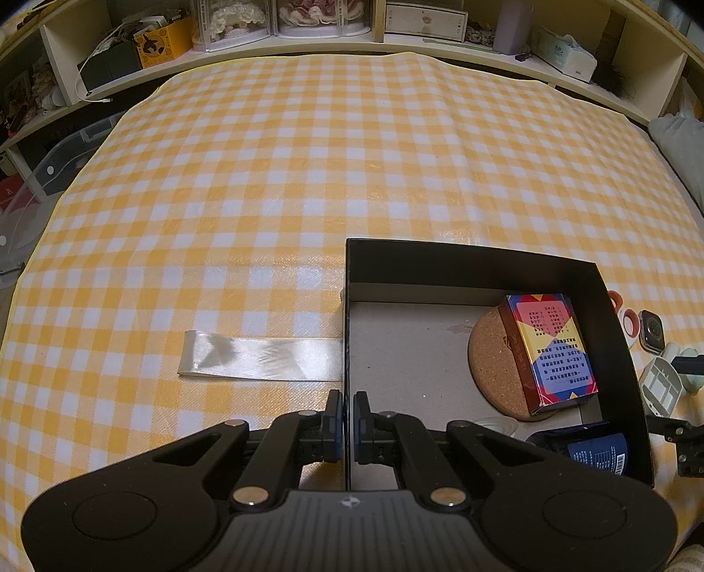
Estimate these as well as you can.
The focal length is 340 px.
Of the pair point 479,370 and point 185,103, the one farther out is point 185,103.
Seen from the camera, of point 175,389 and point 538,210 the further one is point 538,210.
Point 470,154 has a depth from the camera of 36.0 cm.
